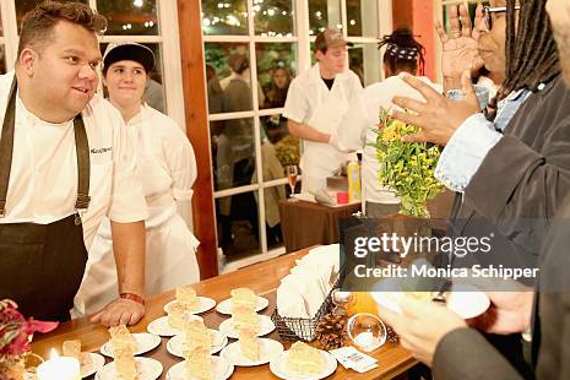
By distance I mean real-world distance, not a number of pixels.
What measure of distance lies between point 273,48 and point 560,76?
374 cm

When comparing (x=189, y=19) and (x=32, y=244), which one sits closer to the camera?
(x=32, y=244)

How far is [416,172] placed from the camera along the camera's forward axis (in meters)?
1.71

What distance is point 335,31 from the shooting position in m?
4.34

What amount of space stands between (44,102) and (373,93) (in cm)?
209

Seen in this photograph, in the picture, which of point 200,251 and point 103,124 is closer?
point 103,124

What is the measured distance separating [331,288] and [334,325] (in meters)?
0.19

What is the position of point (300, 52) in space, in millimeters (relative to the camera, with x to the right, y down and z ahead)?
(135, -1174, 4844)

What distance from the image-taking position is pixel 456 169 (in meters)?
1.16

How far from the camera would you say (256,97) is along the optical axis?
4.59m

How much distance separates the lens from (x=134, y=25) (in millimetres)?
3836

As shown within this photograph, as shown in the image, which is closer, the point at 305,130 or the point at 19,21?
the point at 19,21

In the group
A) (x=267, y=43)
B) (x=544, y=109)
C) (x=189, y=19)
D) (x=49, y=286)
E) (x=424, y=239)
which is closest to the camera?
(x=544, y=109)

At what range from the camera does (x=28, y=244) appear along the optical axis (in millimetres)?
1802

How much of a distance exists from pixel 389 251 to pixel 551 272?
0.96 m

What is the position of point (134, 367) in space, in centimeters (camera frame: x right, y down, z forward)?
(-37, 43, 141)

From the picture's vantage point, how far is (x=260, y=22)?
4561 millimetres

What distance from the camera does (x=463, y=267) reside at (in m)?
1.36

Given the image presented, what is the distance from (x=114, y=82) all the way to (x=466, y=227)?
2184 millimetres

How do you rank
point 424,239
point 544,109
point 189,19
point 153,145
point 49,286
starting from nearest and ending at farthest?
point 544,109 → point 424,239 → point 49,286 → point 153,145 → point 189,19

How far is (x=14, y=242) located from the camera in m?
1.80

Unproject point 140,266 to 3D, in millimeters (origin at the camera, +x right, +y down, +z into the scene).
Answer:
(-522, 276, 2065)

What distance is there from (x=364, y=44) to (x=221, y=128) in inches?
76.3
